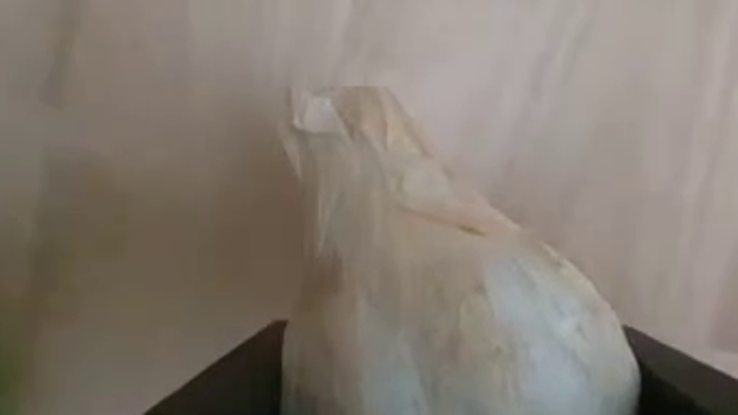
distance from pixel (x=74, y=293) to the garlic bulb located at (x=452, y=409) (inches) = 3
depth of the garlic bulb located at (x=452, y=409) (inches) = 3
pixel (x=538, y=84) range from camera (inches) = 5
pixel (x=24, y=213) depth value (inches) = 5
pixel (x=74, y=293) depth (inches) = 5
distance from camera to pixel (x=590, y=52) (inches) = 5
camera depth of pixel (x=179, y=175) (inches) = 5
